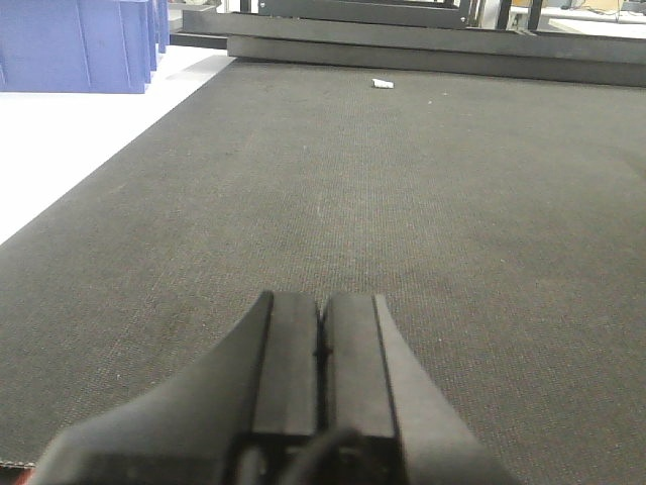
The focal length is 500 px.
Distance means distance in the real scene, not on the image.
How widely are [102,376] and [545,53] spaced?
1.062 m

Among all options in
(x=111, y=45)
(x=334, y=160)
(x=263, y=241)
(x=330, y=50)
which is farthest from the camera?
(x=330, y=50)

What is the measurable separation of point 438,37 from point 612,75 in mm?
364

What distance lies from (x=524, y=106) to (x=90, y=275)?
71.7 cm

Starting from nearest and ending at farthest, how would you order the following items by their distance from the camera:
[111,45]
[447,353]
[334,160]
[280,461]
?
[280,461], [447,353], [334,160], [111,45]

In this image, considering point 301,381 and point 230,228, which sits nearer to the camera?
point 301,381

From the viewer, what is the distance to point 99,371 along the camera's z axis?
0.258 m

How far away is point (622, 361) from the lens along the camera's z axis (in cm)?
28.3

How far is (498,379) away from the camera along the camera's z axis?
26.6cm

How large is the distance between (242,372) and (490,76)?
108.8 cm

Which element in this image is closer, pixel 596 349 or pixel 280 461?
pixel 280 461

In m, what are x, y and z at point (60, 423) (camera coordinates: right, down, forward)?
(-0.118, 0.096, 0.236)

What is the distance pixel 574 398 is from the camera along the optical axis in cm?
25.9

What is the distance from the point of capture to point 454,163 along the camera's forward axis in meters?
0.556

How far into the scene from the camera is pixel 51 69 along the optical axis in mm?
794

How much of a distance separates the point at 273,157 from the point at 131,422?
0.488m

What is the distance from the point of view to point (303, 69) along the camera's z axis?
102.2 cm

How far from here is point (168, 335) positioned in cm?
26.3

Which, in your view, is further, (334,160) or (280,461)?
(334,160)

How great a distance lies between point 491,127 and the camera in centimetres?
69.5

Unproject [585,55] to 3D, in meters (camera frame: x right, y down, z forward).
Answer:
(0.560, -0.339, 1.028)

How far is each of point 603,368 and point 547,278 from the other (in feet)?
0.282

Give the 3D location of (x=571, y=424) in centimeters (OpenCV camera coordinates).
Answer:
(12.7, 9.9, 24.5)
